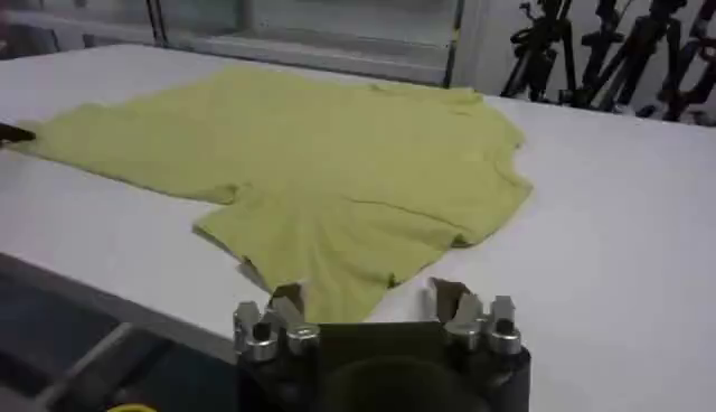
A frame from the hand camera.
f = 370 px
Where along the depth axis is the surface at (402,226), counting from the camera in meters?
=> The distance from the camera to the surface at (402,226) comes out to 0.282 m.
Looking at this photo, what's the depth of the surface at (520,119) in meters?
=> The camera depth at the surface at (520,119) is 0.549 m.
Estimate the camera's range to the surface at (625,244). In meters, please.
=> From the lens, the surface at (625,244) is about 0.293 m away.
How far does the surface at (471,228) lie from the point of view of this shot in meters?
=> In this image, the depth of the surface at (471,228) is roughly 0.290 m.
